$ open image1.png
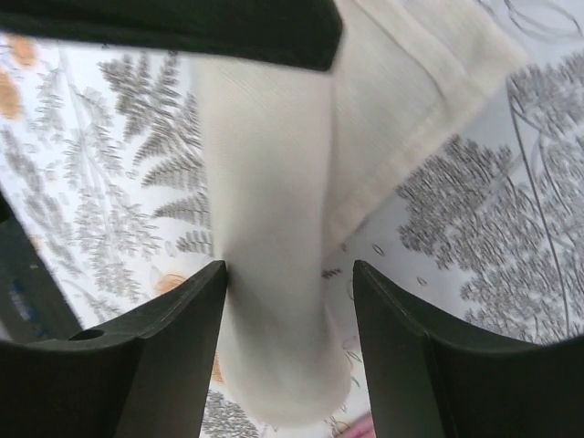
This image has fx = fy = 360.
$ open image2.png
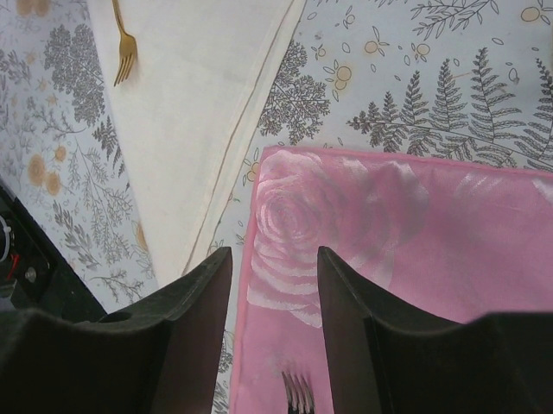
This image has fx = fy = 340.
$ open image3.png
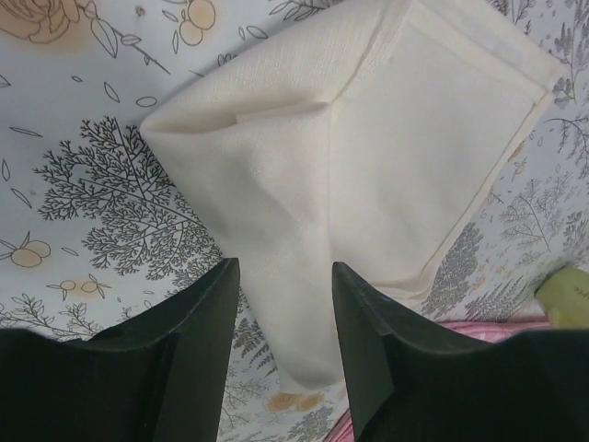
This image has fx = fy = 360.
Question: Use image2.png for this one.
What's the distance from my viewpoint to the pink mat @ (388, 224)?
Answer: 217 millimeters

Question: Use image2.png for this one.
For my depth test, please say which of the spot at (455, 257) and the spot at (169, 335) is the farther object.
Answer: the spot at (455, 257)

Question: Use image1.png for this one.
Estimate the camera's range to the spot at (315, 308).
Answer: 153 millimeters

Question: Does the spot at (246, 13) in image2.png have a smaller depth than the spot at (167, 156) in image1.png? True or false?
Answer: false

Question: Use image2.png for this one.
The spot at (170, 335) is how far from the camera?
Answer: 67 millimeters

